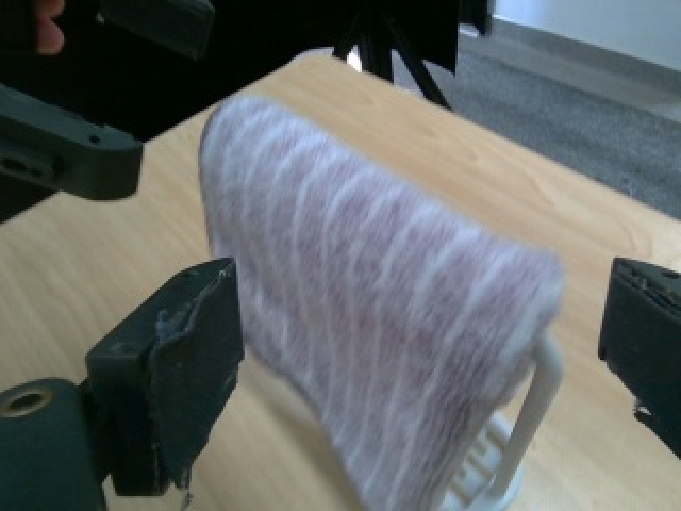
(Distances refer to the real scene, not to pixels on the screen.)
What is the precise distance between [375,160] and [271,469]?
0.282m

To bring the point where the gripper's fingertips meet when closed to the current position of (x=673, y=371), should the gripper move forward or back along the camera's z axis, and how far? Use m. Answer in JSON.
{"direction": "back", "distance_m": 0.040}

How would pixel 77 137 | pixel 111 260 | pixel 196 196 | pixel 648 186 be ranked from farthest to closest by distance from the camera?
1. pixel 648 186
2. pixel 196 196
3. pixel 111 260
4. pixel 77 137

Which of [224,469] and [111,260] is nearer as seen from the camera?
[224,469]

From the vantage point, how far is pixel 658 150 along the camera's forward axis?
121.6 centimetres

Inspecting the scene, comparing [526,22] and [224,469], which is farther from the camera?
[526,22]

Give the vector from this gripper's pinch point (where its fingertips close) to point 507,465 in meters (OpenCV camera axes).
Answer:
(0.046, 0.075, 0.062)

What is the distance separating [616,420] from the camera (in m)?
0.261

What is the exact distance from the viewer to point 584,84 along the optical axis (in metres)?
1.442

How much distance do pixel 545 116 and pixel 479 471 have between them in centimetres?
137.4

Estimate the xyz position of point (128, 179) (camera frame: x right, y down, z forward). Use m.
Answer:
(-0.059, -0.021, 0.135)

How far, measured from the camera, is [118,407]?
0.065 m

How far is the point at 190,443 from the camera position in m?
0.075

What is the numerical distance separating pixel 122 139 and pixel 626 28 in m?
1.661

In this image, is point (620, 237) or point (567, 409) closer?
point (567, 409)

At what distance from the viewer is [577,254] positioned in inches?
13.24

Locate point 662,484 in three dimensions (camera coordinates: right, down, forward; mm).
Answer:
(176, 125, 236)

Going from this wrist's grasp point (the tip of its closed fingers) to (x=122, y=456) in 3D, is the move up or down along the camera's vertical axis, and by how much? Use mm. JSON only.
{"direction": "down", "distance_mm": 22}

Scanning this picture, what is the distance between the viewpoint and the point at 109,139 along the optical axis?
13.0 centimetres

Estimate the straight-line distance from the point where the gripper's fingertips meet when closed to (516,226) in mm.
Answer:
282

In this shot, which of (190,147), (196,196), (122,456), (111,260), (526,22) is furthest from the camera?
(526,22)

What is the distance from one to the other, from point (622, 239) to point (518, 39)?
60.33 inches

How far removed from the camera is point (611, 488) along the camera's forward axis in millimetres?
240

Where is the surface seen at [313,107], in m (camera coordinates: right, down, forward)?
(-0.028, -0.163, 0.514)

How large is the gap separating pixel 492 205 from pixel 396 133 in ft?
0.443

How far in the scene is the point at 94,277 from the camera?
1.346 feet

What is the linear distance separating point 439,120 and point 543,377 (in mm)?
385
